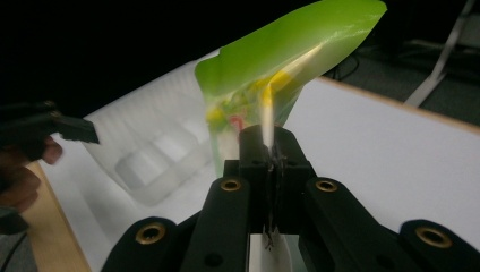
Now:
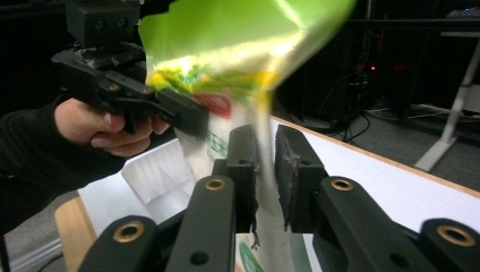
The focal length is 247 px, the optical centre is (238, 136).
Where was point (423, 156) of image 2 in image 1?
[412, 95]
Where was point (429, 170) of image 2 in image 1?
[417, 108]
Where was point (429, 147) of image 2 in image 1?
[418, 85]
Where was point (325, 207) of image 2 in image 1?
on the gripper
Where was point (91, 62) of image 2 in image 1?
out of view
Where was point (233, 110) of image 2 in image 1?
moved
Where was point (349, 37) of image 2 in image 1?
out of view
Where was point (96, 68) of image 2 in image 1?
out of view
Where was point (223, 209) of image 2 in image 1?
on the gripper
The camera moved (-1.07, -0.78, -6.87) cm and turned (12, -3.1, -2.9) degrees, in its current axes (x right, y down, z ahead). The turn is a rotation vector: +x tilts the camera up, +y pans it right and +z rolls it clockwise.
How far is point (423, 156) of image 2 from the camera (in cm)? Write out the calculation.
Same point in image 1: (412, 95)
Lens distortion: small
Without the rotation = (412, 95) rotated by (-12, 3.1, 2.9) degrees = (432, 156)
Shift in x = 432 - 423 = 9 px, too small to triangulate
Estimated depth ≈ 144.1 cm
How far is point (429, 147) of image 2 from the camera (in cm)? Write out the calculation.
Same point in image 1: (418, 85)
Lens distortion: small
Without the rotation = (418, 85) rotated by (-12, 3.1, 2.9) degrees = (437, 146)
Shift in x = 437 - 429 = 8 px, too small to triangulate
Estimated depth ≈ 155.6 cm
